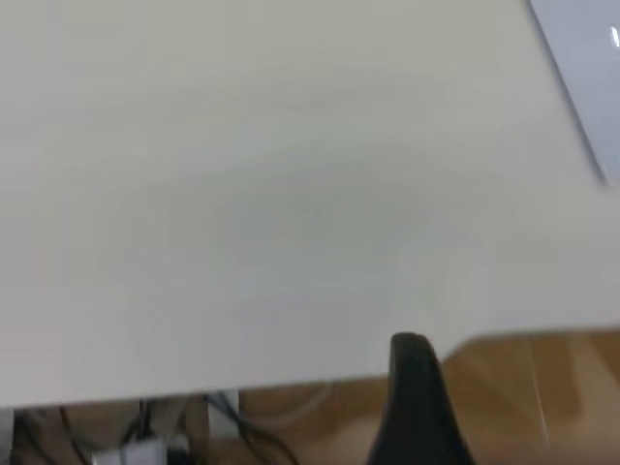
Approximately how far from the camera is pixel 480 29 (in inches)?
20.78

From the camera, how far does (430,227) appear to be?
18.59 inches

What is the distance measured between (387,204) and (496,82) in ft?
0.484

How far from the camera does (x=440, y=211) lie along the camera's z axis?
47.6 centimetres

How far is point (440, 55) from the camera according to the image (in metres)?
0.520

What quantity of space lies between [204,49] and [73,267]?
21.7 cm

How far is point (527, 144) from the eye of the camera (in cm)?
49.4

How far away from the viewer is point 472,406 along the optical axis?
43.97 inches

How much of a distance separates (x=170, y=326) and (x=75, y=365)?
2.87 inches

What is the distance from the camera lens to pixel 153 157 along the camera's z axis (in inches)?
19.34

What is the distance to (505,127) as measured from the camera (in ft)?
1.639

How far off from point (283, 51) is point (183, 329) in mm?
255

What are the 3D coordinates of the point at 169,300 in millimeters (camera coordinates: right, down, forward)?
(-112, 47, 453)

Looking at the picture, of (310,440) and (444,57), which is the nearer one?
(444,57)

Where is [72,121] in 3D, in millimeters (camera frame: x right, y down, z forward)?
(-205, -99, 502)

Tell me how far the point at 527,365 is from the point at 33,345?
2.997 feet

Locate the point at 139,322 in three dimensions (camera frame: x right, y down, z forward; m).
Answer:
(-0.133, 0.062, 0.448)

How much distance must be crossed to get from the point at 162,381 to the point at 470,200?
27.6 centimetres

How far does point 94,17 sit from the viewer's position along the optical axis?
0.532 metres

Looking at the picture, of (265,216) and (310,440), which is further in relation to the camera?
(310,440)
